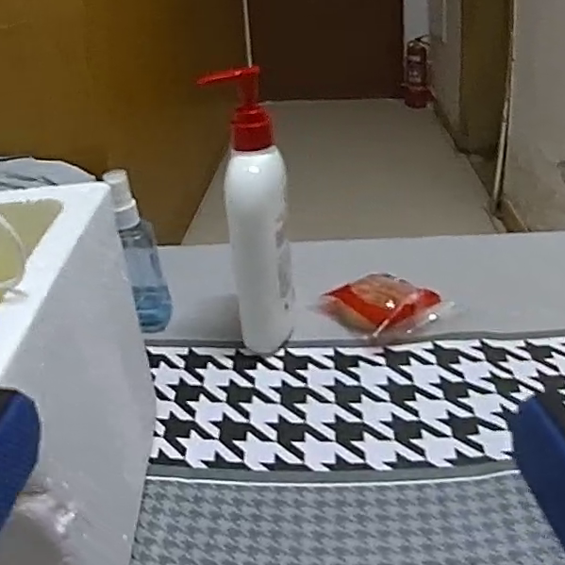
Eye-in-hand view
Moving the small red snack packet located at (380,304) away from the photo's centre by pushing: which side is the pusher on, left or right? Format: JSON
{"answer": "left"}

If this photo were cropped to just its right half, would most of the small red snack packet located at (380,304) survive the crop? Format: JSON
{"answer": "yes"}

